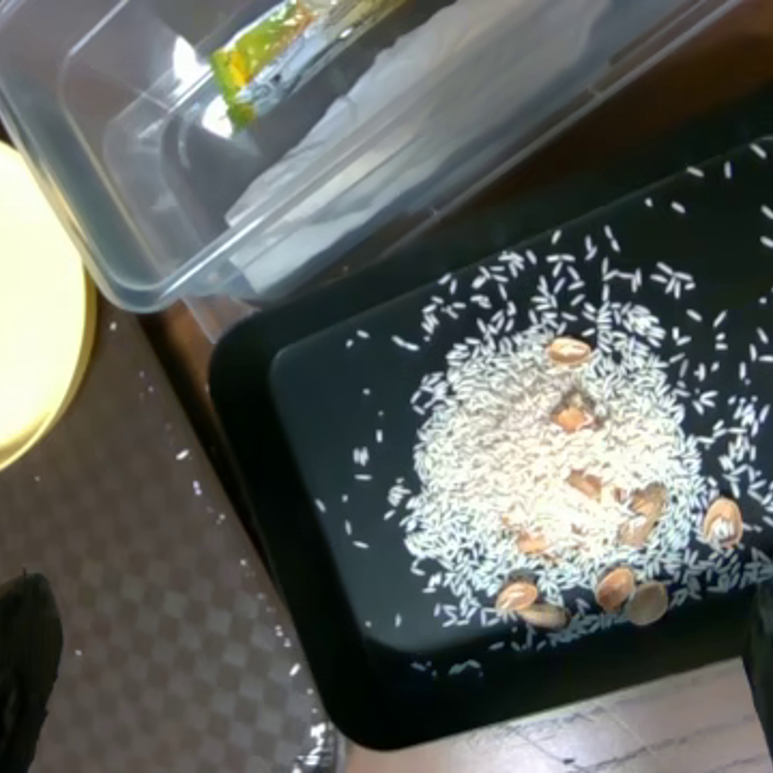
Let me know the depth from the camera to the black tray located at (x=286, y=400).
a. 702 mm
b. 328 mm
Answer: b
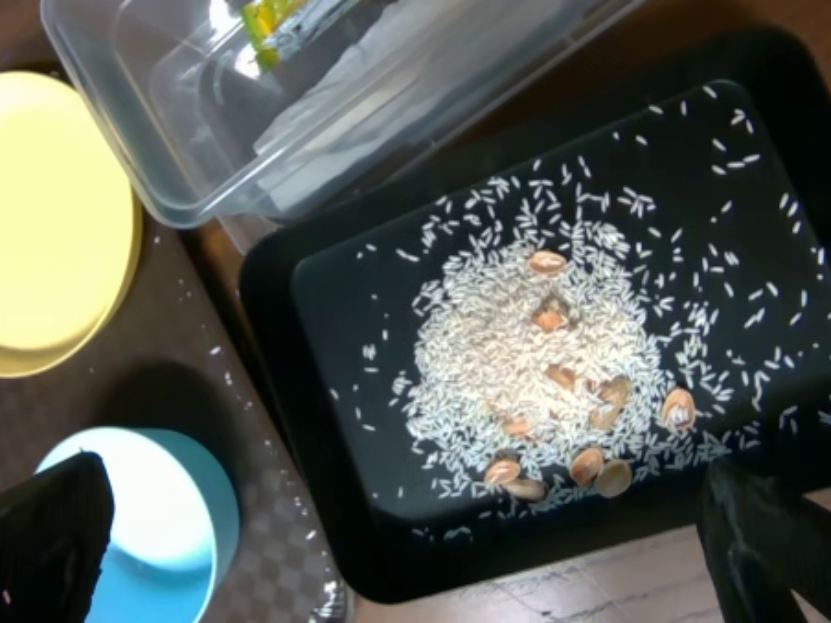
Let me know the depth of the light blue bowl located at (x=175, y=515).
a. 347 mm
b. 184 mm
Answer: a
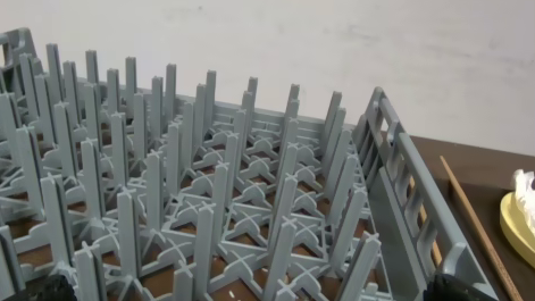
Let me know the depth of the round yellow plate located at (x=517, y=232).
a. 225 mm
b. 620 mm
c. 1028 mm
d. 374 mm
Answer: d
